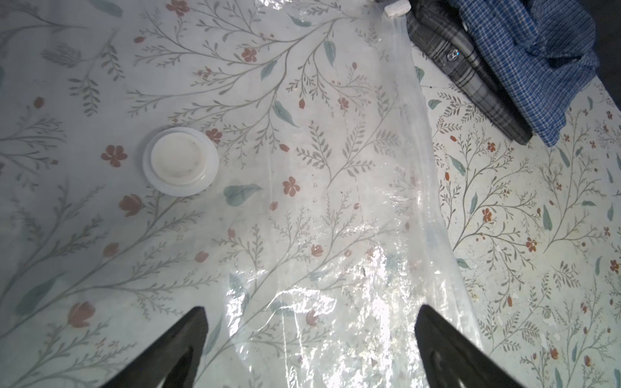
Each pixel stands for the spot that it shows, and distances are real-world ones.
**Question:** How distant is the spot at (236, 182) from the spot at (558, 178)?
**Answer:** 17 inches

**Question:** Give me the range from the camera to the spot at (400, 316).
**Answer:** 8 inches

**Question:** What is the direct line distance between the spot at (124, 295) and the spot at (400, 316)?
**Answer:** 9 inches

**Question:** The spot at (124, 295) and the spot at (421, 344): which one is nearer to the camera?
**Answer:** the spot at (421, 344)

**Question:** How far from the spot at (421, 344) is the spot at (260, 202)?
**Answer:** 6 inches

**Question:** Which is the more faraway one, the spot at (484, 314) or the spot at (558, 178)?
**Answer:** the spot at (558, 178)

